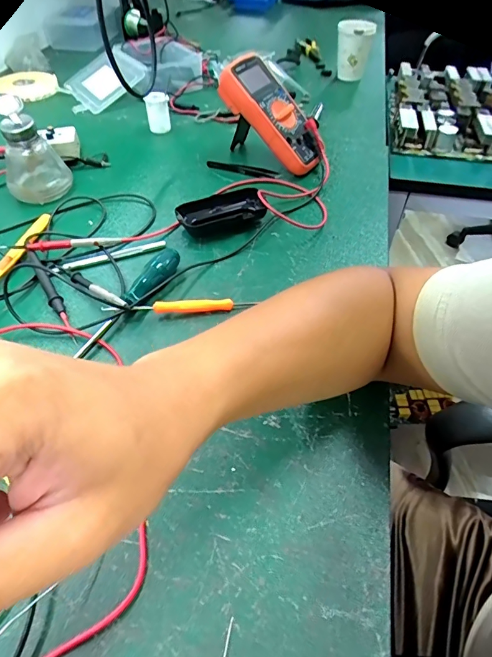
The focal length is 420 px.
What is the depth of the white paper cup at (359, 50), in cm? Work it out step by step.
Edges: (357, 19), (356, 81)
Real size parallel to the image plane ≈ 12.0 cm
Size in the image = sqrt((357 - 356)^2 + (81 - 19)^2) = 62 px
Distance = focal length * real size / size in the image = 420 * 12.0 / 62 = 81.3 cm
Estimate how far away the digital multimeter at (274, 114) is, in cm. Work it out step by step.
Edges: (222, 69), (303, 176)
Real size parallel to the image plane ≈ 19.0 cm
Size in the image = sqrt((303 - 222)^2 + (176 - 69)^2) = 134 px
Distance = focal length * real size / size in the image = 420 * 19.0 / 134 = 59.6 cm
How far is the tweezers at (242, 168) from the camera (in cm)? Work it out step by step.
Edges: (206, 164), (277, 175)
Real size parallel to the image plane ≈ 10.4 cm
Size in the image = sqrt((277 - 206)^2 + (175 - 164)^2) = 72 px
Distance = focal length * real size / size in the image = 420 * 10.4 / 72 = 60.7 cm
